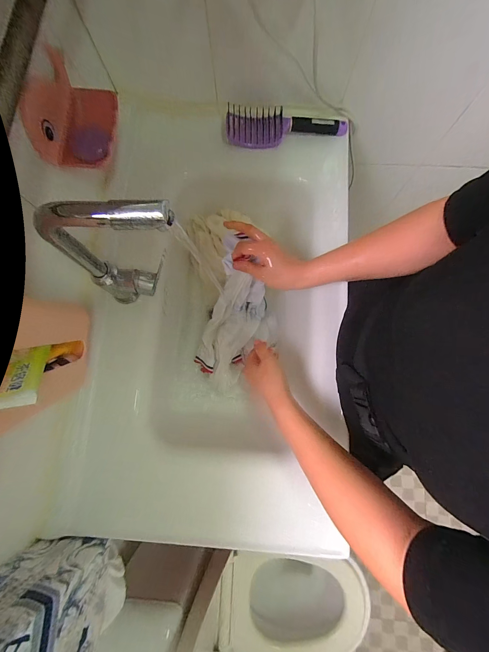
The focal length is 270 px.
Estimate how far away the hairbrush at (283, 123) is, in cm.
55.5
